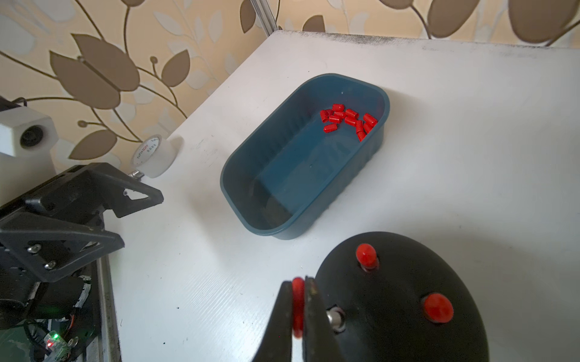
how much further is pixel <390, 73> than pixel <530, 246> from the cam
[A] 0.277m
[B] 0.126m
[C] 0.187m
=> [C]
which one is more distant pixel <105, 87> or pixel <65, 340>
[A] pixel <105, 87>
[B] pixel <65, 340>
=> [A]
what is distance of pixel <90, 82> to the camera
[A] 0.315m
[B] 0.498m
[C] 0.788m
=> [B]
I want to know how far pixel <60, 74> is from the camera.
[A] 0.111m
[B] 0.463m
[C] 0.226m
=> [B]
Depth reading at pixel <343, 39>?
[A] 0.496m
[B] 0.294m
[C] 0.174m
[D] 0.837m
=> [A]
